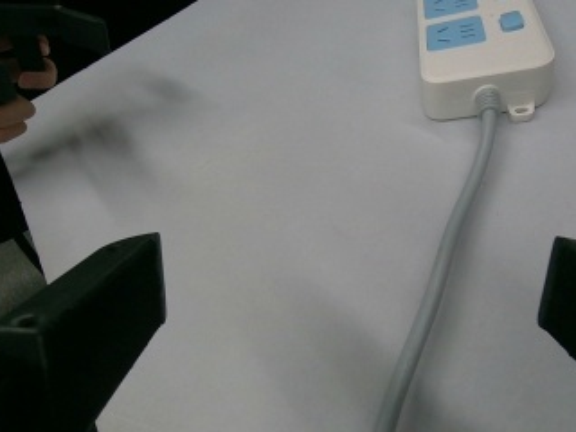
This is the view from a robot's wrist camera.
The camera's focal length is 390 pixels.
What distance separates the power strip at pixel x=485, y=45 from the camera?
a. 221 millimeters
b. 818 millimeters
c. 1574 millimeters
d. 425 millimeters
a.
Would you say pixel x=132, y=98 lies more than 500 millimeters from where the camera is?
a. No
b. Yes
a.
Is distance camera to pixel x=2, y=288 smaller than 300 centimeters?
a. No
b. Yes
b.
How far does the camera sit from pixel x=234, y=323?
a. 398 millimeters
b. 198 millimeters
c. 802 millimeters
b.
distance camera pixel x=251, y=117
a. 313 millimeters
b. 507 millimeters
a.
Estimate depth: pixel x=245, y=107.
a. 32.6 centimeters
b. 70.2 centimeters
a.
